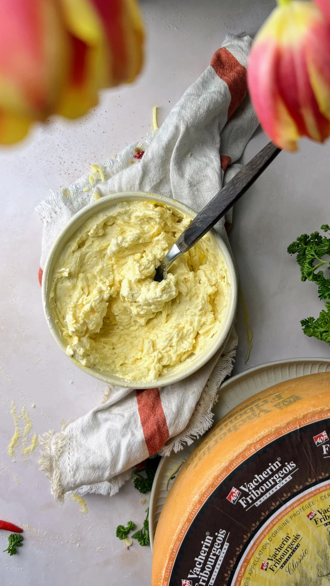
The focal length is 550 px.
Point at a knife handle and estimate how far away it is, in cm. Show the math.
Pixel: (226, 197)
Endpoints: (179, 248), (274, 144)
Apparent span = √((274 - 179)² + (248 - 144)²) = 141 px
Physical span ≈ 9.8 cm
Distance from the camera = focal length × physical span / apparent span = 550 × 9.8 / 141 = 38.2 cm
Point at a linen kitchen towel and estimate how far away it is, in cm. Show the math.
Pixel: (188, 181)
Endpoints: (104, 491), (227, 37)
Apparent span = √((227 - 104)² + (491 - 37)²) = 470 px
Physical span ≈ 45.5 cm
Distance from the camera = focal length × physical span / apparent span = 550 × 45.5 / 470 = 53.2 cm
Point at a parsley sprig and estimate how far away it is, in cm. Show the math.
Pixel: (143, 487)
Endpoints: (134, 538), (149, 458)
Apparent span = √((149 - 134)² + (538 - 458)²) = 81 px
Physical span ≈ 8.4 cm
Distance from the camera = focal length × physical span / apparent span = 550 × 8.4 / 81 = 57.0 cm
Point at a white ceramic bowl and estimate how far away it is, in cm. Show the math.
Pixel: (68, 235)
Endpoints: (72, 218), (207, 360)
Apparent span = √((207 - 72)² + (360 - 218)²) = 196 px
Physical span ≈ 17.5 cm
Distance from the camera = focal length × physical span / apparent span = 550 × 17.5 / 196 = 49.1 cm
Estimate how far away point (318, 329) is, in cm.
53.2
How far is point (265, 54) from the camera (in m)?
0.21
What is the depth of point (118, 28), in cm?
20.0
